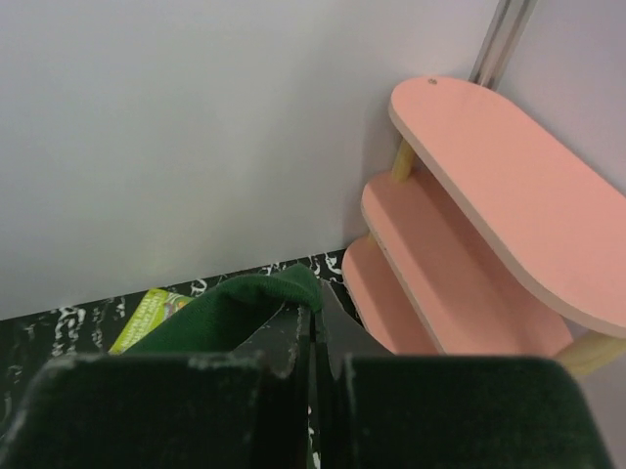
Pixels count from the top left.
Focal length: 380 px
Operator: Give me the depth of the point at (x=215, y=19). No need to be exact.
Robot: 39 centimetres.
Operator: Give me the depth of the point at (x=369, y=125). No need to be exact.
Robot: 56 centimetres.
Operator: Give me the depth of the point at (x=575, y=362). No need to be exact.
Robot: 37 centimetres.
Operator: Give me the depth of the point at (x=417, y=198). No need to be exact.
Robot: 61 centimetres.
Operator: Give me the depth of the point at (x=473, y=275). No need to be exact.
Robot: 52 centimetres.
